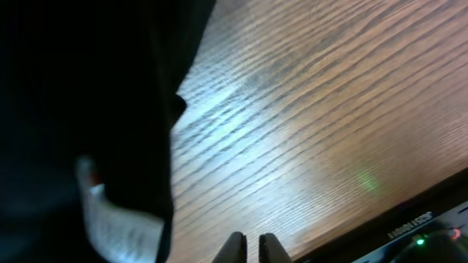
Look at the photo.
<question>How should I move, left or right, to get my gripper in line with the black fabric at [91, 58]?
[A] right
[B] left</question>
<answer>B</answer>
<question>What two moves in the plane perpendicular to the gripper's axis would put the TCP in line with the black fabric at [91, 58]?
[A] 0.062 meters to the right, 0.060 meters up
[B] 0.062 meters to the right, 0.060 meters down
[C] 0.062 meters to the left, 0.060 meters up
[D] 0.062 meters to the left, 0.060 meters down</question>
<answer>C</answer>
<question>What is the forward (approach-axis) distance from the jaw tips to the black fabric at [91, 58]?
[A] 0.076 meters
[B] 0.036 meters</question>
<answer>B</answer>
